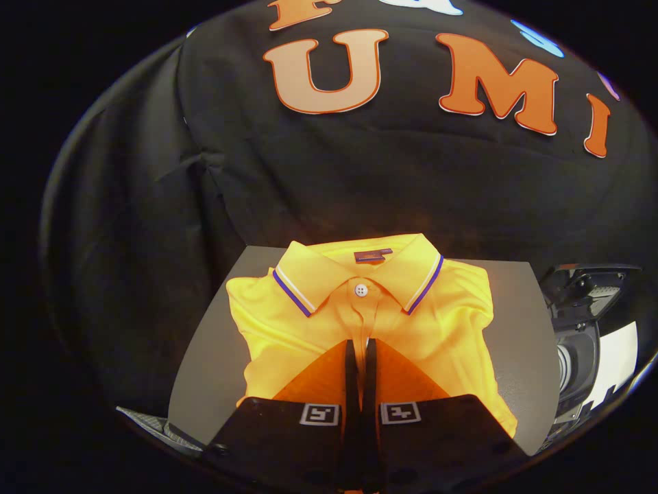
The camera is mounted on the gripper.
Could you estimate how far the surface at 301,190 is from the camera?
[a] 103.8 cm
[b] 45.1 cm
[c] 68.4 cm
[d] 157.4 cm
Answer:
[c]
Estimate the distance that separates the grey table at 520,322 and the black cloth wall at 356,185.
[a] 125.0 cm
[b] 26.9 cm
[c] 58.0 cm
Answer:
[c]
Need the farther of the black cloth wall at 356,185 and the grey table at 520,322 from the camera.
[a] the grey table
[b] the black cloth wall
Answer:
[b]
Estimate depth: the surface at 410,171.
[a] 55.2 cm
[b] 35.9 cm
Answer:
[a]
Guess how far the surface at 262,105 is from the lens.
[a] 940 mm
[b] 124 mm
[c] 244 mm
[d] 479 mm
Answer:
[d]
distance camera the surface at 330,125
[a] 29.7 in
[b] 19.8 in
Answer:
[b]
